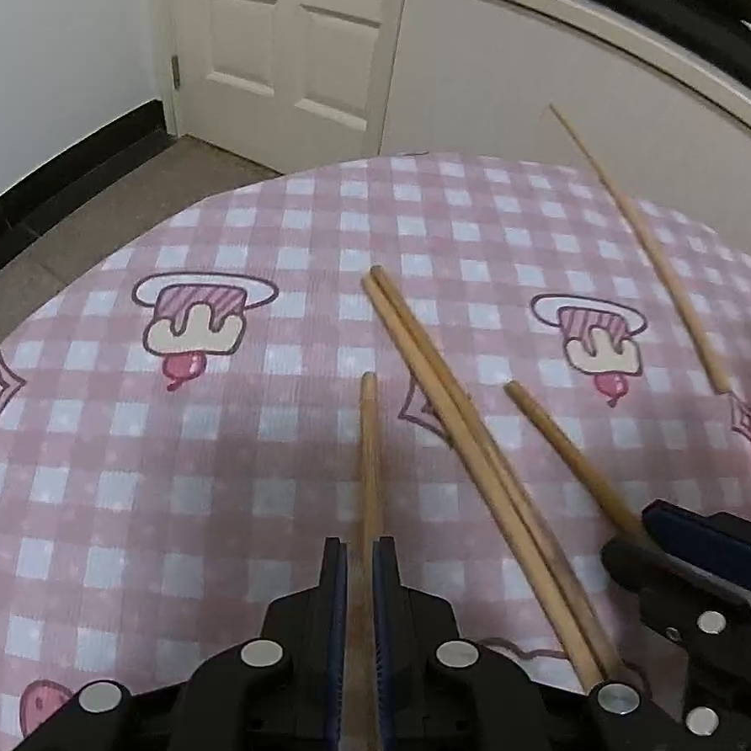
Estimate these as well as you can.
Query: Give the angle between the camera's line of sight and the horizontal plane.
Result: 56°.
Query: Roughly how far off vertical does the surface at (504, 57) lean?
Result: 1°.
